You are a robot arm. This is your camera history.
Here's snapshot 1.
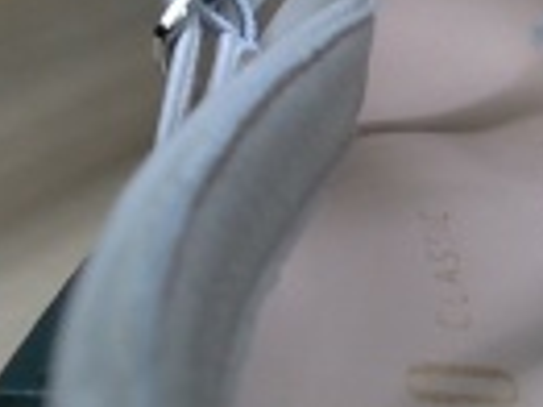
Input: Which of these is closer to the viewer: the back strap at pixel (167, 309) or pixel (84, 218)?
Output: The back strap at pixel (167, 309).
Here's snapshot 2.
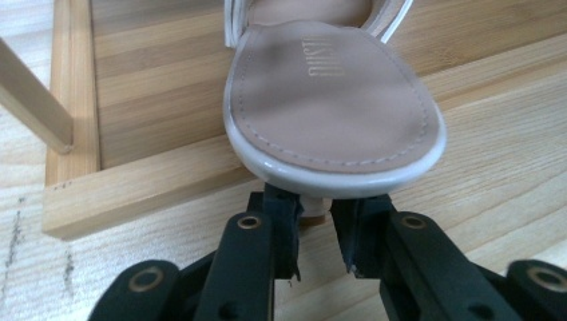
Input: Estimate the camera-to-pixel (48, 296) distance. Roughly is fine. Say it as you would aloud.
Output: Four inches.
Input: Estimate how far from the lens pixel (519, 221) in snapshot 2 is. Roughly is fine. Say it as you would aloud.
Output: Five inches.
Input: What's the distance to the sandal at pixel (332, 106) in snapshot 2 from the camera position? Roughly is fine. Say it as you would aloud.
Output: Three inches.
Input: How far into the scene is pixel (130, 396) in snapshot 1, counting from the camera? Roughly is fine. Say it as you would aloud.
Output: Three inches.
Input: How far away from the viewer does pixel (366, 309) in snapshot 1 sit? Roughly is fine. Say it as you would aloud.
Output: Three inches.
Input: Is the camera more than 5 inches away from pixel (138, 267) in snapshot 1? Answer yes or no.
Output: No.
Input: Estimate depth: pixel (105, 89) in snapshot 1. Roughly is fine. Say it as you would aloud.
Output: Nine inches.
